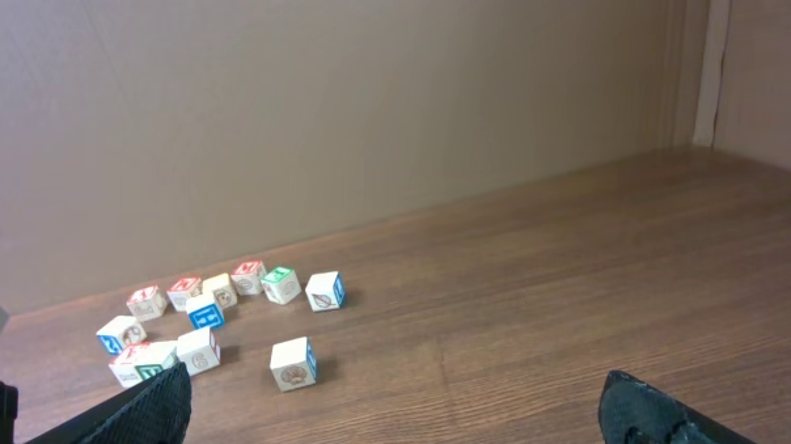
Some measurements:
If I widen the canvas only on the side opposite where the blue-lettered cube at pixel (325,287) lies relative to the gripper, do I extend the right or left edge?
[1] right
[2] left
1

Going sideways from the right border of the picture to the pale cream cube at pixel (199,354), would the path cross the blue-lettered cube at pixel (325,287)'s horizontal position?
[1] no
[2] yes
2

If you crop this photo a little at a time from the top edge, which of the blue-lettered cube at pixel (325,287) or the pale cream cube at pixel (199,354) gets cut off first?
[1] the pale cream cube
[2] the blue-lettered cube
2

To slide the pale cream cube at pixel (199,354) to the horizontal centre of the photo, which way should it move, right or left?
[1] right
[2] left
1

